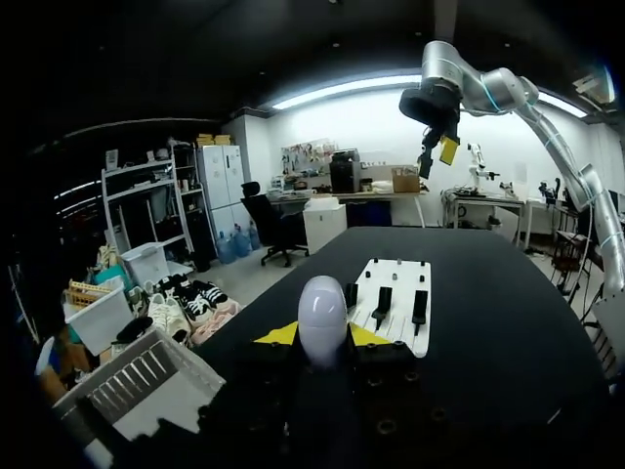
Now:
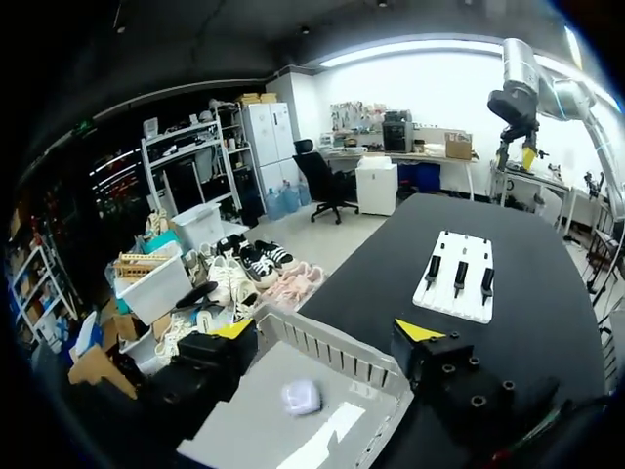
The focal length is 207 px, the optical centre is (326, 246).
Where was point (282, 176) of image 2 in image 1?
[234, 220]
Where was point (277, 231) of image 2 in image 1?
[229, 275]
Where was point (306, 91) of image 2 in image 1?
[258, 134]
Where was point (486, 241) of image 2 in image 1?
[424, 263]
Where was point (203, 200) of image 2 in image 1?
[156, 240]
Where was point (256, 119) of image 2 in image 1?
[209, 161]
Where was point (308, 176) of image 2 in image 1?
[255, 219]
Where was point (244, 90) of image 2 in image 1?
[200, 130]
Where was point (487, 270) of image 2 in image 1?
[418, 292]
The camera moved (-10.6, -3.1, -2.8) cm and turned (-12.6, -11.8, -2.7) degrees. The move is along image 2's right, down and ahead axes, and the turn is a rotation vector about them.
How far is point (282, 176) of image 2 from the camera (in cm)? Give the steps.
Same point in image 1: (234, 220)
Lens distortion: too large to triangulate
Depth by eye ≈ 336.9 cm
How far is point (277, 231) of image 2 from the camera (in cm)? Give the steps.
Same point in image 1: (229, 275)
Lens distortion: too large to triangulate
Depth by eye ≈ 269.7 cm
